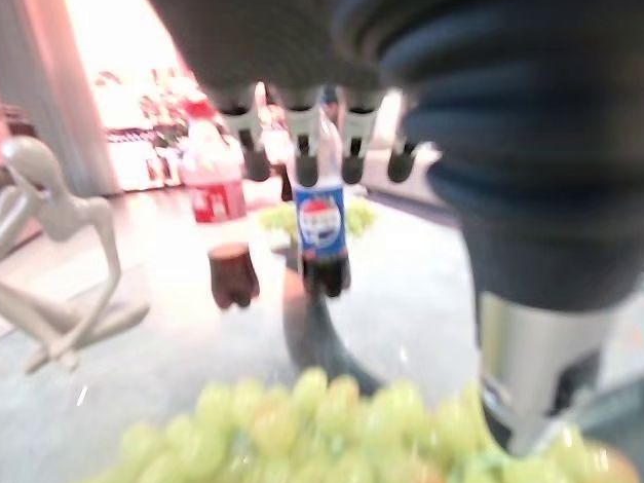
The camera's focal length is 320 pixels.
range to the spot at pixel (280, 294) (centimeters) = 42.9
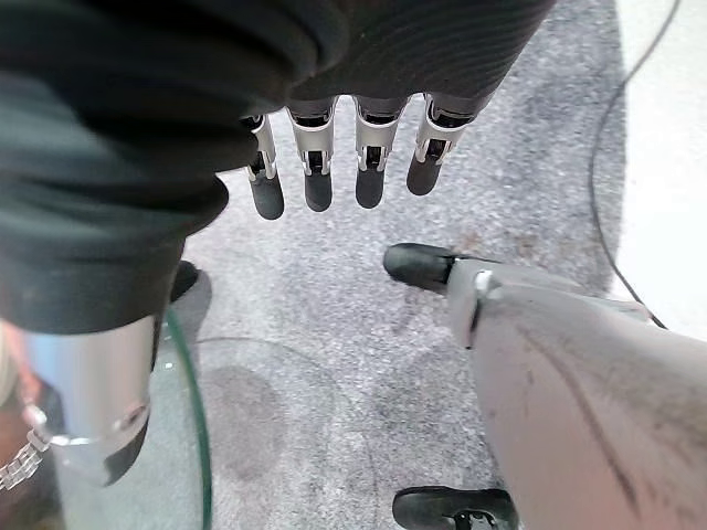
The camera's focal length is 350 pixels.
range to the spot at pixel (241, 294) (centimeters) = 71.0
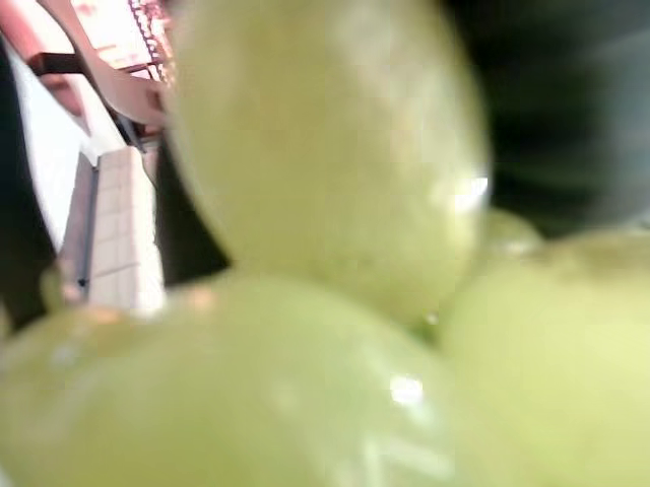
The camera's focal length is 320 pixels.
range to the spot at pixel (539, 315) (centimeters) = 14.7
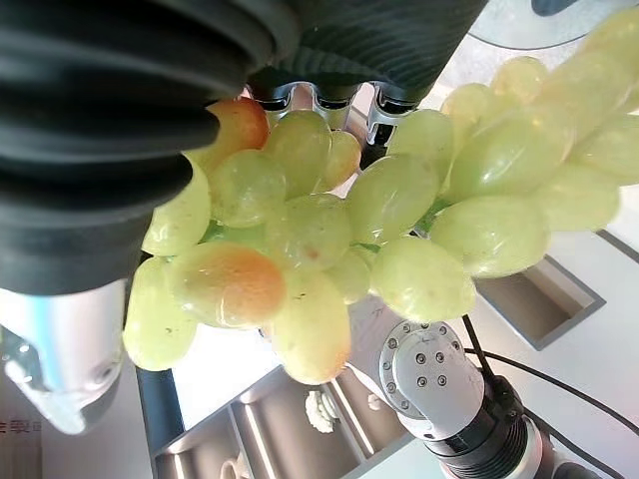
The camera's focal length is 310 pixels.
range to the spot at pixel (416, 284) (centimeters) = 8.9
